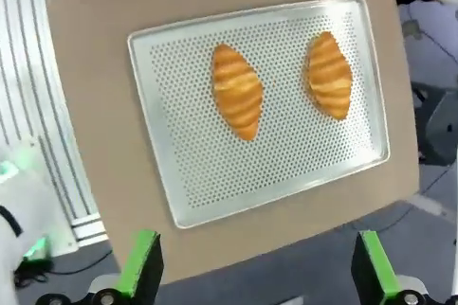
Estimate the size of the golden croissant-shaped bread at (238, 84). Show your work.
True size ~ 12.3 cm
Edge pixels: (238, 52), (238, 134)
Apparent size = 134 - 52 = 82 px
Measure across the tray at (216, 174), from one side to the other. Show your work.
True size ~ 31.0 cm
Edge pixels: (243, 11), (286, 196)
Apparent size = sqrt((286 - 243)**2 + (196 - 11)**2) = 190 px
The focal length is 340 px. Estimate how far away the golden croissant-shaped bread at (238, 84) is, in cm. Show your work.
Distance from the camera = focal length * true size / apparent size = 340 * 12.3 / 82 = 51.0 cm
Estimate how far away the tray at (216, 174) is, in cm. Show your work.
Distance from the camera = focal length * true size / apparent size = 340 * 31.0 / 190 = 55.5 cm
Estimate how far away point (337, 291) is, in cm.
176.7
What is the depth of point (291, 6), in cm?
52.7
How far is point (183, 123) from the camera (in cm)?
50.9
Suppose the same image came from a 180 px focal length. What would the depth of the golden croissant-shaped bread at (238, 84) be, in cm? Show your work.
Distance from the camera = focal length * true size / apparent size = 180 * 12.3 / 82 = 27.0 cm
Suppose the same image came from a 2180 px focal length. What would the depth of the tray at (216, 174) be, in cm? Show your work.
Distance from the camera = focal length * true size / apparent size = 2180 * 31.0 / 190 = 355.7 cm
